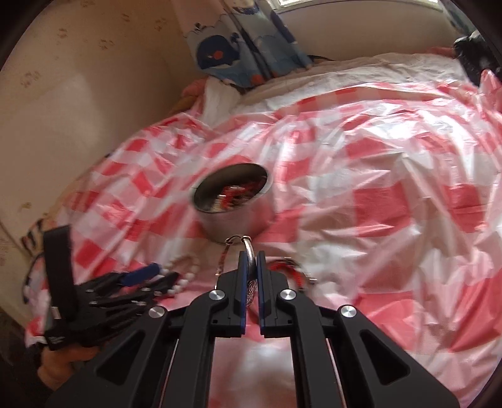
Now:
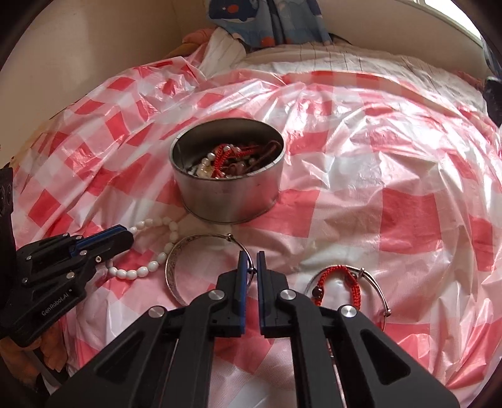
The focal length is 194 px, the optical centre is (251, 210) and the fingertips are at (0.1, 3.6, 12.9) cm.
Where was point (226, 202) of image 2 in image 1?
[235, 227]
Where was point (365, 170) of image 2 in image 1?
[340, 180]
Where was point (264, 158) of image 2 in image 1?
[256, 190]
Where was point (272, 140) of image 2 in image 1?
[261, 176]
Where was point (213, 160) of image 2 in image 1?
[224, 199]
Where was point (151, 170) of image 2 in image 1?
[178, 215]
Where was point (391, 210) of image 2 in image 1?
[363, 205]
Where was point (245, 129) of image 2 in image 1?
[242, 172]
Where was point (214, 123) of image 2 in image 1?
[221, 171]
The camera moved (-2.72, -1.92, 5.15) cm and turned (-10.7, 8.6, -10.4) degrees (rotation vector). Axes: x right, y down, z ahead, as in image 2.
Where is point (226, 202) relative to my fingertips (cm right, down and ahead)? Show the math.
Match in image 1: (235, 227)
Lens distortion: small
With the camera's turn undone = (235, 227) rotated by (10.7, -8.6, 10.4) degrees = (206, 185)
Parallax in x = 206 - 226 = -20 px
Pixels from centre = 206 - 251 = -45 px
Depth = (focal length * move right - pixels from centre * move ahead) / parallax = (194 * (-2.72) - (-45) * 5.15) / (-20) = (-527.68 - (-231.75)) / (-20) = -295.93 / (-20) = 14.8 cm
Right of the camera = (x - centre x) * depth / focal length = (226 - 251) * 14.8 / 194 = -1.9 cm
Down from the camera = (y - centre y) * depth / focal length = (202 - 210) * 14.8 / 194 = -0.6 cm
From the fingertips = (right, down, depth) - fingertips = (-1.9, -0.6, 14.8) - (0.1, 3.6, 12.9) = (-2.0, -4.2, 1.9) cm
Between the fingers? no
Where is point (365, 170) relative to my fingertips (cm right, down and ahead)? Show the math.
Match in image 1: (340, 180)
Lens distortion: too large to triangulate
Estimated depth: about 15.7 cm
Right of the camera: about 10.7 cm
Down from the camera: about -3.8 cm
From the fingertips = (right, down, depth) - fingertips = (10.7, -3.8, 15.7) - (0.1, 3.6, 12.9) = (10.6, -7.4, 2.8) cm
Between the fingers? no
